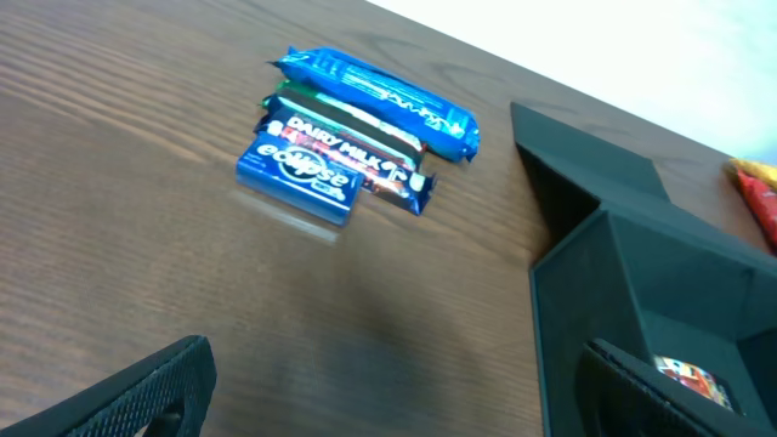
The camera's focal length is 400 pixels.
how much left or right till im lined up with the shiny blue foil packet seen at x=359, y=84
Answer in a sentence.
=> The horizontal offset in the image from the tool tip to the shiny blue foil packet seen at x=359, y=84 is 2.5 cm left.
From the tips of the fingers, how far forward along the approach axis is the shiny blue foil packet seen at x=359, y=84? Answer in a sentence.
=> Measured along the approach axis, the fingertips are short of the shiny blue foil packet seen at x=359, y=84 by 26.3 cm.
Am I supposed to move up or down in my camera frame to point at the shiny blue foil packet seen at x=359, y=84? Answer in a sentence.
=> In the wrist camera frame, the gripper points at the shiny blue foil packet seen at x=359, y=84 by going up.
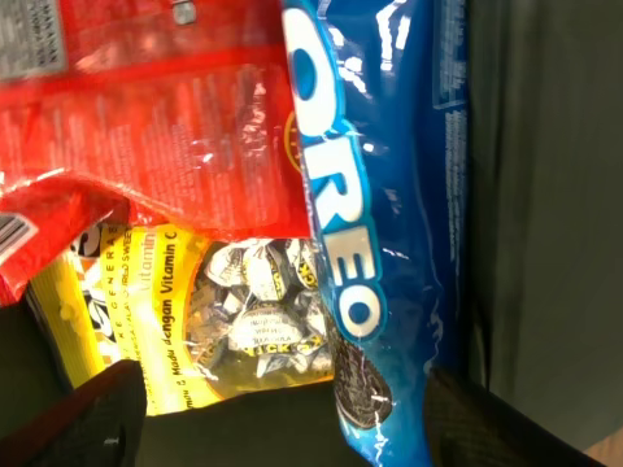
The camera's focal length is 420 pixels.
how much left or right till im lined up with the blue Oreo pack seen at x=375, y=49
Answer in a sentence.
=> The horizontal offset in the image from the tool tip to the blue Oreo pack seen at x=375, y=49 is 2.2 cm right.
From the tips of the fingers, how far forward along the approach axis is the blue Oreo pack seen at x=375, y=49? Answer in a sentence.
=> Measured along the approach axis, the fingertips are short of the blue Oreo pack seen at x=375, y=49 by 2.9 cm.
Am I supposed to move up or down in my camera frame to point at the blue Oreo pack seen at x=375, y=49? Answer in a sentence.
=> In the wrist camera frame, the gripper points at the blue Oreo pack seen at x=375, y=49 by going up.
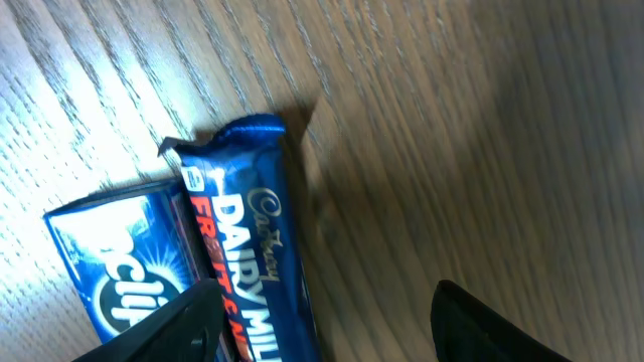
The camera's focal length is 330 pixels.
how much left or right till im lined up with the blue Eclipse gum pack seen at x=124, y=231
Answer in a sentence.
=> The horizontal offset in the image from the tool tip to the blue Eclipse gum pack seen at x=124, y=231 is 6.1 cm left.
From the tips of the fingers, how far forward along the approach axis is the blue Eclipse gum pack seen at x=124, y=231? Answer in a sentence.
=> Measured along the approach axis, the fingertips are short of the blue Eclipse gum pack seen at x=124, y=231 by 1.2 cm.
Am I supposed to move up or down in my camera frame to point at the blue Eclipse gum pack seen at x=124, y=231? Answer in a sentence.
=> In the wrist camera frame, the gripper points at the blue Eclipse gum pack seen at x=124, y=231 by going up.
